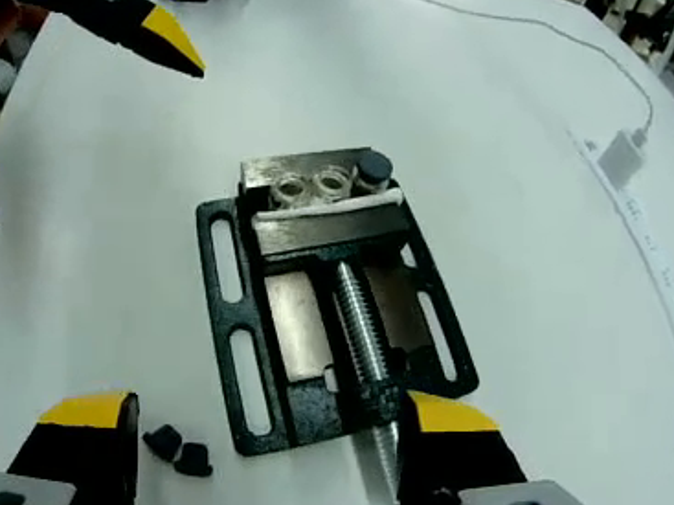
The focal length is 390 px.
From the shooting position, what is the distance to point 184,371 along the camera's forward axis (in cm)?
18.6

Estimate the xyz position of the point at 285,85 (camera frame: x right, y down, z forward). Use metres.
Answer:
(-0.041, -0.144, 0.313)

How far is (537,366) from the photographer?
22.8 cm

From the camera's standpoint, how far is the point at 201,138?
0.265m

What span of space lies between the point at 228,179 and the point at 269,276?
0.092m

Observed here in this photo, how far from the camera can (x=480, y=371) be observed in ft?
0.722

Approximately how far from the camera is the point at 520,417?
20.9 centimetres

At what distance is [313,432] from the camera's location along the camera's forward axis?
0.541 ft

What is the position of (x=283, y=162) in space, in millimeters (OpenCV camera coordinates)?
(-29, -50, 211)

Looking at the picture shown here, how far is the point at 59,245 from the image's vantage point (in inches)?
7.93

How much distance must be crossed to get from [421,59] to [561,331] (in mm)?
299

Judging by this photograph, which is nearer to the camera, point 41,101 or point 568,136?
point 41,101

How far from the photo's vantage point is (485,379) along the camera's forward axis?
21.8 cm

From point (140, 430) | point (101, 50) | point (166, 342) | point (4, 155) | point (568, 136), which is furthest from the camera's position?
point (568, 136)

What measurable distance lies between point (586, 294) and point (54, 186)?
0.412 m

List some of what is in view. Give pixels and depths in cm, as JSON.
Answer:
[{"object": "rubber stoppers", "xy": [175, 447], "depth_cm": 15.8}]

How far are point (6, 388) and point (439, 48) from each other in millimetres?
507

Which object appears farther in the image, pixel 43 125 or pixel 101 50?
pixel 101 50
